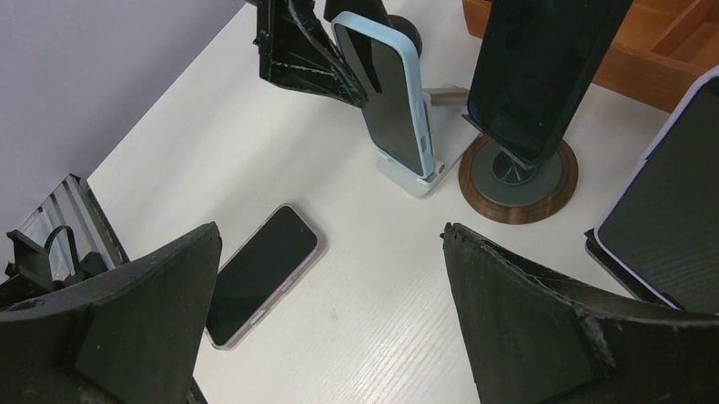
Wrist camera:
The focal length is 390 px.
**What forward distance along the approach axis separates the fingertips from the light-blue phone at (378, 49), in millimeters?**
About 149 millimeters.

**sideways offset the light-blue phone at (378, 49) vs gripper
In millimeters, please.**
Right 30 millimeters.

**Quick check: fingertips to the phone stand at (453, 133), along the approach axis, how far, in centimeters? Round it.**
About 20 centimeters.

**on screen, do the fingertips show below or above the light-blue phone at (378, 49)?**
Below.

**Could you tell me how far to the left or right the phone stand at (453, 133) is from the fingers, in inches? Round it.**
Right 5 inches.

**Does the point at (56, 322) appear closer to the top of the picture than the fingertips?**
No.

